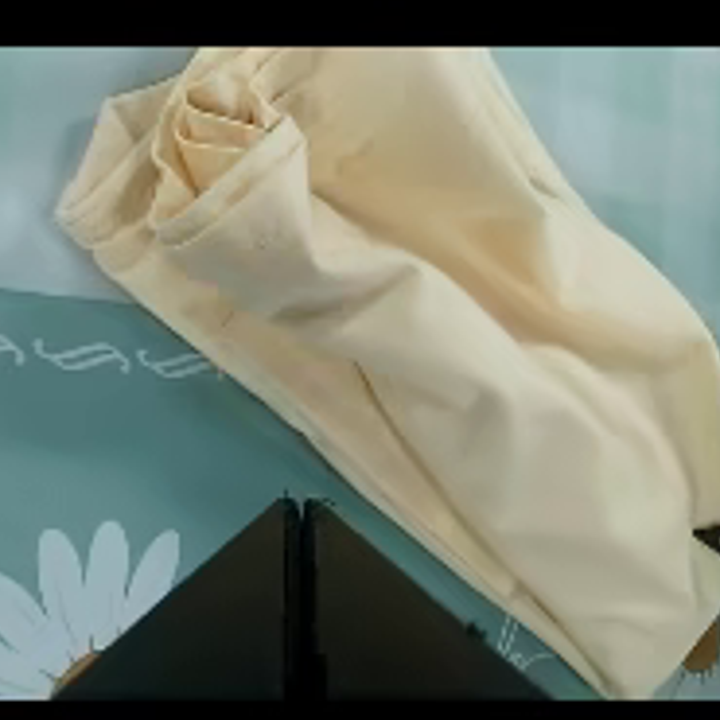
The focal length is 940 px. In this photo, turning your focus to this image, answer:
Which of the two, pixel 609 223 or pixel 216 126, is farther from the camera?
pixel 609 223

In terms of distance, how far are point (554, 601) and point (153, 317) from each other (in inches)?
7.75

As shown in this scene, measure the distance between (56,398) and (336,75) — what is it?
0.146 metres

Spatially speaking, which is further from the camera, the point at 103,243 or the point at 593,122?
the point at 593,122

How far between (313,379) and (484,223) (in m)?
0.087

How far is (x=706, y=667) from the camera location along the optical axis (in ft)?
1.574

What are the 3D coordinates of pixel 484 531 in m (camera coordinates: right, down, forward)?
(0.048, 0.066, 0.360)

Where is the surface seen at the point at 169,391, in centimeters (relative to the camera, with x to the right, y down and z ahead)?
(-6.4, 1.0, 31.0)

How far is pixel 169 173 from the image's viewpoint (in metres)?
0.290

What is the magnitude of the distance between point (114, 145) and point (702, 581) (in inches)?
11.81

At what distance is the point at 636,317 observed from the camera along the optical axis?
37.4 centimetres

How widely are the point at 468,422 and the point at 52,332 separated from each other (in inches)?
5.62

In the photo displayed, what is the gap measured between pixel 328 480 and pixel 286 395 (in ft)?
0.130

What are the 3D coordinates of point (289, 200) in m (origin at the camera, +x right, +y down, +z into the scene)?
(-0.021, -0.047, 0.277)

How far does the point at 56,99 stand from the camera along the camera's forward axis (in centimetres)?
29.1

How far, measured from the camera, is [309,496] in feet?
1.118

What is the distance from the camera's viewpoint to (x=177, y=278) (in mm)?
311

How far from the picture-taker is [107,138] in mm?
299

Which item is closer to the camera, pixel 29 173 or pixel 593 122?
pixel 29 173

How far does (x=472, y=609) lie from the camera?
0.388 meters

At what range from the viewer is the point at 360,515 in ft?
1.163
